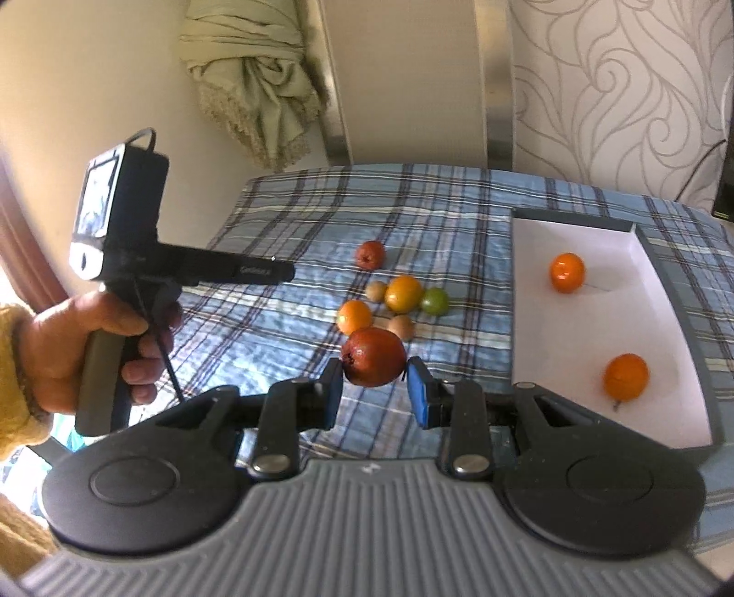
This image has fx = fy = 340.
the dark-walled tray seen at (573, 220)–the small red fruit seen at (370, 254) distance = 25.2 centimeters
the small red fruit_width = 3.6 centimeters
viewer distance to the dark-walled tray = 36.0 centimeters
sensor-to-small red fruit distance = 38.1 centimeters
